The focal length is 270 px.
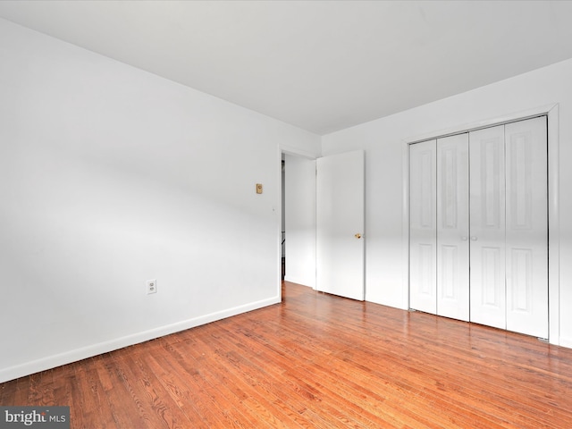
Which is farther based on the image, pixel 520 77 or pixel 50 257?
pixel 520 77

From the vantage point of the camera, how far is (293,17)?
74.2 inches

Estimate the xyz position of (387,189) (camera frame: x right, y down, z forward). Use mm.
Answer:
(1363, -342, 3637)

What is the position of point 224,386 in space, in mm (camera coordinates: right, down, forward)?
(-424, 1192, 1874)

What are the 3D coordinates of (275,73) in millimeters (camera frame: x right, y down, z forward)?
(-99, -1362, 2617)

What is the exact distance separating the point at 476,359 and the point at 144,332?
2.90m

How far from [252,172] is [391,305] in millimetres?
2515

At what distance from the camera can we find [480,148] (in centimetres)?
291

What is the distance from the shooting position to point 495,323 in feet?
9.25

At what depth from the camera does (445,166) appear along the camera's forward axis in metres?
3.17

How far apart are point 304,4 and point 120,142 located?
187 cm

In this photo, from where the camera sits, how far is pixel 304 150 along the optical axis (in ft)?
13.7

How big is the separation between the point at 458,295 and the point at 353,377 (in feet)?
6.05

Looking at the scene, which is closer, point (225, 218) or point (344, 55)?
point (344, 55)

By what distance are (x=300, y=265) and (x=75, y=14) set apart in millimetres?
4111

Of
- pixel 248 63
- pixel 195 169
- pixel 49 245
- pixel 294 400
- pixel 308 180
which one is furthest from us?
pixel 308 180

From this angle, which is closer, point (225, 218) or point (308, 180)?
point (225, 218)

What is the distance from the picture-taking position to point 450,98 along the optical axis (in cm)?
308

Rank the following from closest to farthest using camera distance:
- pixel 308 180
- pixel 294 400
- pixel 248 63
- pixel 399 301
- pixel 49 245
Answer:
pixel 294 400
pixel 49 245
pixel 248 63
pixel 399 301
pixel 308 180

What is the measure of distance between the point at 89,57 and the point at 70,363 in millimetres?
2497

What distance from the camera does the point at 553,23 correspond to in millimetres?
1939

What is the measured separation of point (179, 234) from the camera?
2.79 meters

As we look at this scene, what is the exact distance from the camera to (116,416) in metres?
1.57
